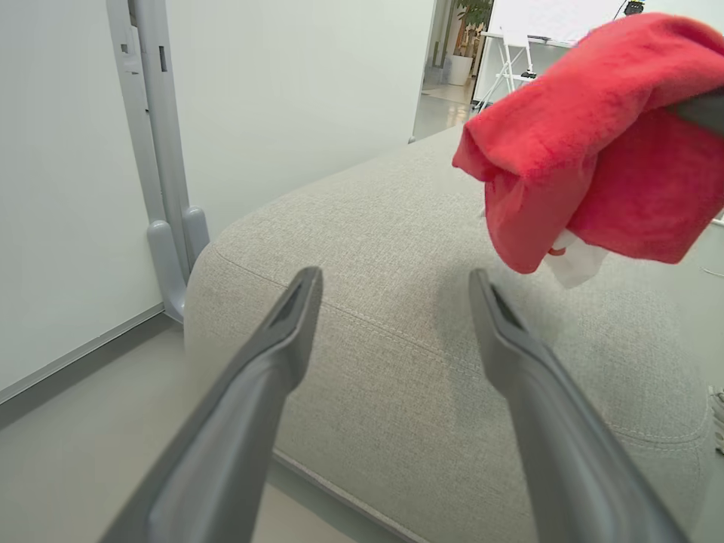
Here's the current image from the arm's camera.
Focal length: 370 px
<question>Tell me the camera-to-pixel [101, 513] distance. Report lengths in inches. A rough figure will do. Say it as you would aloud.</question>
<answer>eighteen inches</answer>
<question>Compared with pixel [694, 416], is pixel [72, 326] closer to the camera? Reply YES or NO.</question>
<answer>NO</answer>
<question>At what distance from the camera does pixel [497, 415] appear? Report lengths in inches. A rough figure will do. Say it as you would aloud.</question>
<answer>eleven inches</answer>
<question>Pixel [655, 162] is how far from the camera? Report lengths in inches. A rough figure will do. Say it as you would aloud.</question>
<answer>eight inches</answer>
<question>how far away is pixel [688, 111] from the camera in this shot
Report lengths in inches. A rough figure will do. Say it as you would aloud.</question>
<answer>seven inches</answer>
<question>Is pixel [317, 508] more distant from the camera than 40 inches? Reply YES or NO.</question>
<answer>NO</answer>
